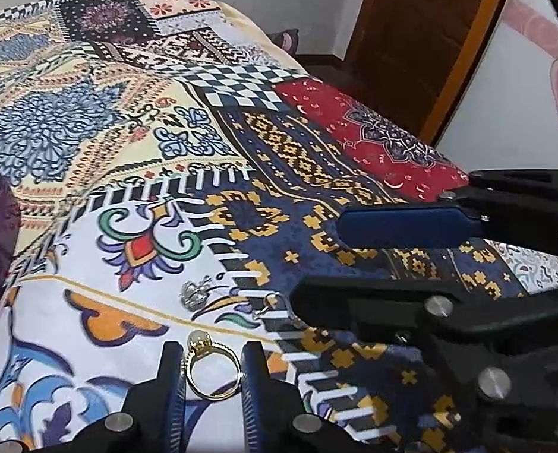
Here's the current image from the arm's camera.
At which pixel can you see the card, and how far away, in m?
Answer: card not found
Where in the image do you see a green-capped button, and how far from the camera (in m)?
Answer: not in view
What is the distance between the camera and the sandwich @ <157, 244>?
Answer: not in view
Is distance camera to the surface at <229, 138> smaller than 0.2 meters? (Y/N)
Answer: N
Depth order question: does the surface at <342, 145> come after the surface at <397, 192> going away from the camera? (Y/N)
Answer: Y
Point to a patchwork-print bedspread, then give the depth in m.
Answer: <72, 129>, 0.221 meters
